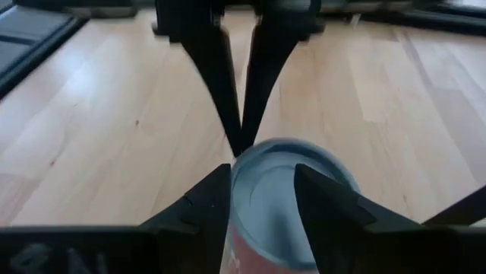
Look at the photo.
Where does the can sit relative to the end effector, in its frame, along all three axes? Reply in plain English.

Estimate: 0.2 centimeters right, 2.7 centimeters down and 1.4 centimeters back.

